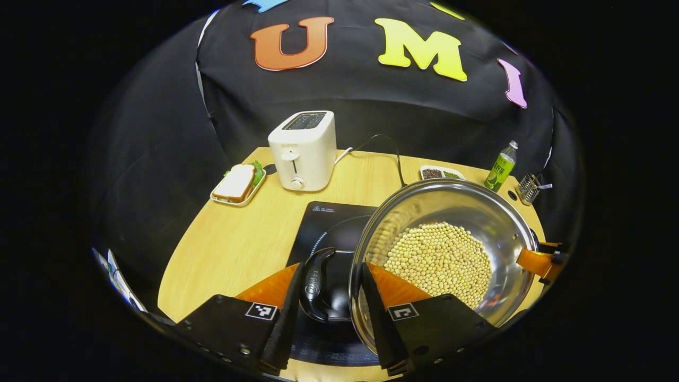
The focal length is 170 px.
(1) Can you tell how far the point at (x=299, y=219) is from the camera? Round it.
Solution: 34 centimeters
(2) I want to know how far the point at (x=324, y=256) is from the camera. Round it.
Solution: 14 centimeters
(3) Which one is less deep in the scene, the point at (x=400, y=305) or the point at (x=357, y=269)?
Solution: the point at (x=400, y=305)
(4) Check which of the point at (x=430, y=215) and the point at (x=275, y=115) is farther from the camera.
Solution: the point at (x=275, y=115)
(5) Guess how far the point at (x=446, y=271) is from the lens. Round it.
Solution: 16 centimeters
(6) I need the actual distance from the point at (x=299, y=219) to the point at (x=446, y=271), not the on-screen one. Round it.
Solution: 28 centimeters
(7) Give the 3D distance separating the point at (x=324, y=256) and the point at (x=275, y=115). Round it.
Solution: 58 centimeters
